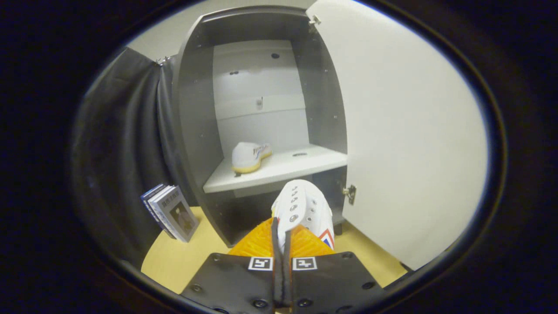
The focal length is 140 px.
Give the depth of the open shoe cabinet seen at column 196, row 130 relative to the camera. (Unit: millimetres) Roughly 256 millimetres
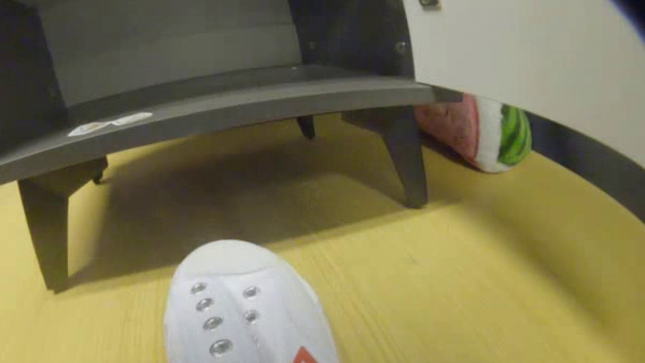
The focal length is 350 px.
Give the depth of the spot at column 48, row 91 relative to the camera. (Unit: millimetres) Roughly 318 millimetres
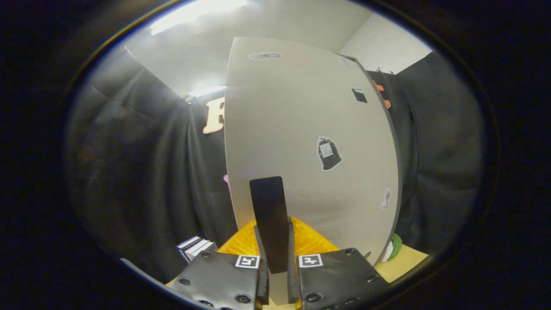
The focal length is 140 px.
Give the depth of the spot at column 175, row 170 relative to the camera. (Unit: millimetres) Roughly 655 millimetres
